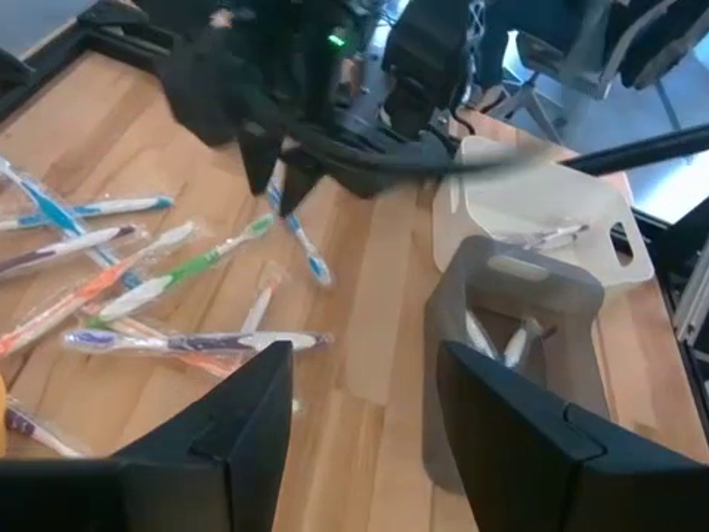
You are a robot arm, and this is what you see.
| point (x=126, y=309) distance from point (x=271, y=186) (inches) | 7.5 |
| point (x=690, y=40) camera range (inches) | 75.2 |
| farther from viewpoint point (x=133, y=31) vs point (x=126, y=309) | point (x=133, y=31) |
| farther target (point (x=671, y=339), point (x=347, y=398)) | point (x=671, y=339) |
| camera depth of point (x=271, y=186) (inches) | 18.8 |
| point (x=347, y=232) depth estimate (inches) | 18.8 |
